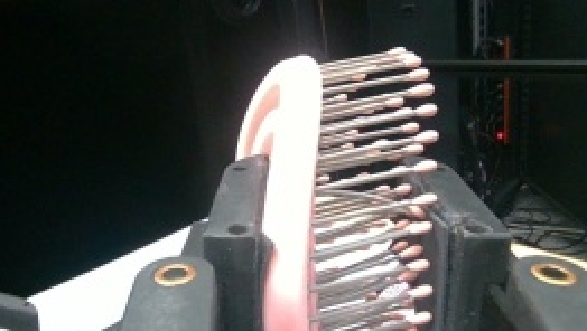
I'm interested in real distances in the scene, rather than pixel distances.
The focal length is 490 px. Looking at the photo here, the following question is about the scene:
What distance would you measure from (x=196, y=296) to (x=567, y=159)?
1909 millimetres

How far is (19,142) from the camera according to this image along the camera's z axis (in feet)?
3.571

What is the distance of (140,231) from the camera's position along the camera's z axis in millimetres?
1352

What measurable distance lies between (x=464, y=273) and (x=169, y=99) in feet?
4.360

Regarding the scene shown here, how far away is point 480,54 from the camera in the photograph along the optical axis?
184.0 cm

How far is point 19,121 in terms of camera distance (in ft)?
3.544

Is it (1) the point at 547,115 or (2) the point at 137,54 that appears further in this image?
(1) the point at 547,115

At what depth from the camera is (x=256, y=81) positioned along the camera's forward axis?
60.06 inches

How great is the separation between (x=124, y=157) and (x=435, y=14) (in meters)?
1.001

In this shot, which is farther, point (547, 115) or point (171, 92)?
point (547, 115)

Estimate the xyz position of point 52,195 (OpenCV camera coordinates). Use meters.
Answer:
(-0.578, 0.073, 1.165)

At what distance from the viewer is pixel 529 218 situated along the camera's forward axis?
1.872 meters

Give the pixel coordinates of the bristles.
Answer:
[373,231]

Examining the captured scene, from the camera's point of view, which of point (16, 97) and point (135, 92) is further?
point (135, 92)

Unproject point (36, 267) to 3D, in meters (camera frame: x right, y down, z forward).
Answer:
(-0.620, 0.246, 1.171)

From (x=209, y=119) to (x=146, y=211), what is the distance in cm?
32.1

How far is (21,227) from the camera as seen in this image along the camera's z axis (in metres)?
1.128

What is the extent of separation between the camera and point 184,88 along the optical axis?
1.366 metres
